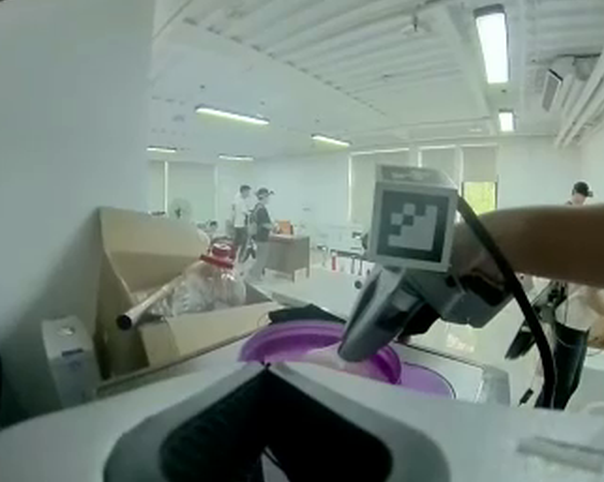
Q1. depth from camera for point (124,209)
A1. 1.20 metres

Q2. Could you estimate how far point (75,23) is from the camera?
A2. 0.80 metres

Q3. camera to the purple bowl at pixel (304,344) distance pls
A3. 0.36 metres

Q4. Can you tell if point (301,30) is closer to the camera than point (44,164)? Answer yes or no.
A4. no

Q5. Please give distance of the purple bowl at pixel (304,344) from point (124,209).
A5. 1.23 metres

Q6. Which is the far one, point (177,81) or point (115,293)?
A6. point (177,81)

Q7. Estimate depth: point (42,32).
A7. 0.69 metres

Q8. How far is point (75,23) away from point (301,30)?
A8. 1.80 metres

